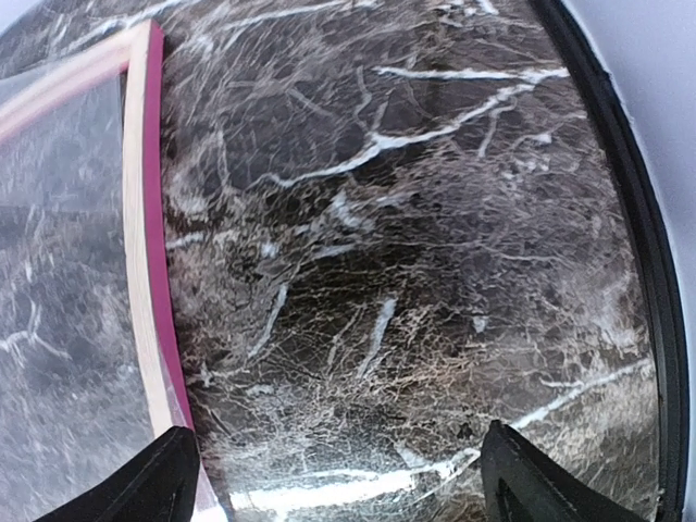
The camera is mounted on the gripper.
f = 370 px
[request] Quick one: depth of pixel (337, 146) (mm)?
[reply] 189
[request] Report the depth value at pixel (480, 301). [mm]
[reply] 172
[request] camera to pixel (236, 172) distance pls
[mm]
[reply] 195
